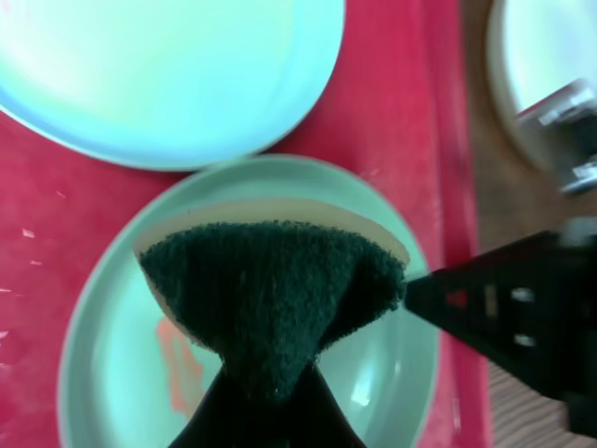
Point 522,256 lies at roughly 0.176 meters from the camera.
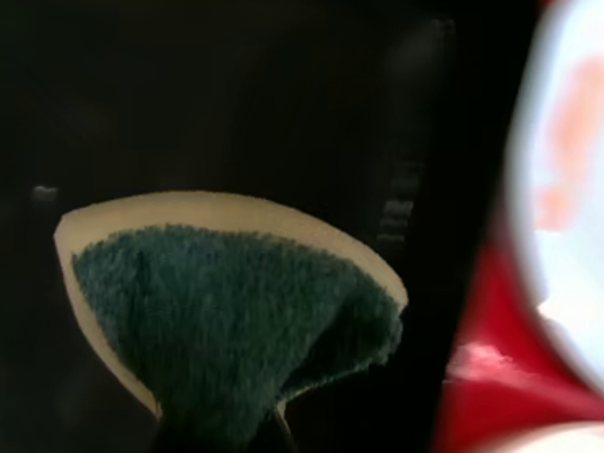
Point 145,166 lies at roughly 0.152 meters from the camera.
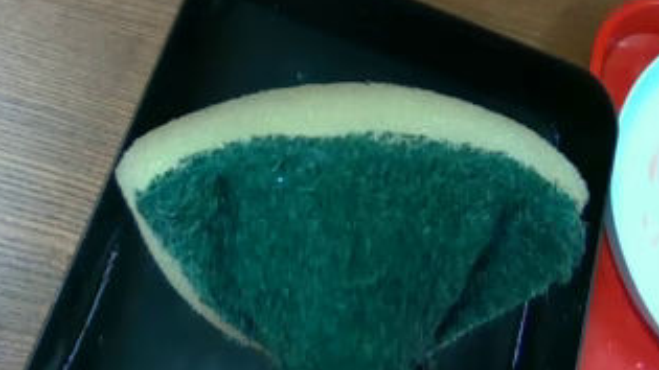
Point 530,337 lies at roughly 0.288 meters from the camera.
